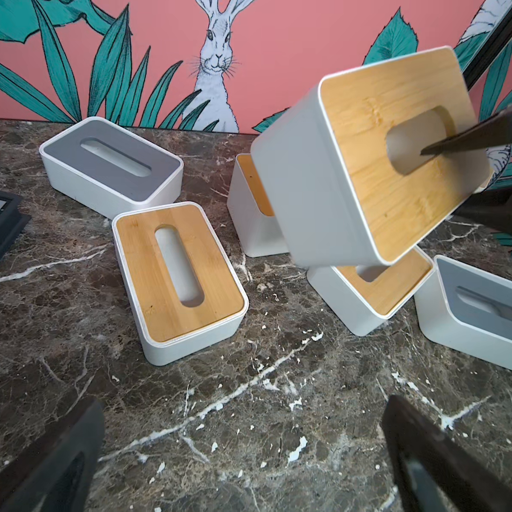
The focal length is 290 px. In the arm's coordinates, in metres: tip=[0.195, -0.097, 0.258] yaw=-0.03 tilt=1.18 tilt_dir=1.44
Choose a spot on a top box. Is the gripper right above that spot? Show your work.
Top box: pixel (359, 198)
Going straight down, the gripper lands at: (180, 474)
Error right in the picture ≈ 0.082 m
Error up in the picture ≈ 0.126 m
Picture right, in the arm's axes = (cos(yaw), sin(yaw)) = (cos(-0.03), sin(-0.03)) = (1.000, -0.030)
Picture up, in the arm's axes = (-sin(yaw), cos(yaw)) = (0.030, 1.000)
Move = error right × picture right + error up × picture up = 0.082 × (1.000, -0.030) + 0.126 × (0.030, 1.000) = (0.086, 0.124) m
New position = tip + move = (0.195, -0.097) + (0.086, 0.124) = (0.281, 0.027) m
Distance to move = √(0.086² + 0.124²) = 0.151 m
Lined up (within 0.02 m)? 0.151 ≥ 0.02, so no
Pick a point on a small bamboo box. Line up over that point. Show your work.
Small bamboo box: pixel (183, 286)
Going straight down, the gripper lands at: (180, 474)
Error right in the picture ≈ -0.022 m
Error up in the picture ≈ 0.167 m
Picture right, in the arm's axes = (cos(yaw), sin(yaw)) = (cos(-0.03), sin(-0.03)) = (1.000, -0.030)
Picture up, in the arm's axes = (-sin(yaw), cos(yaw)) = (0.030, 1.000)
Move = error right × picture right + error up × picture up = -0.022 × (1.000, -0.030) + 0.167 × (0.030, 1.000) = (-0.017, 0.168) m
New position = tip + move = (0.195, -0.097) + (-0.017, 0.168) = (0.178, 0.071) m
Distance to move = √((-0.017)² + 0.168²) = 0.169 m
Lined up before the move (within 0.02 m)? 0.169 ≥ 0.02, so no
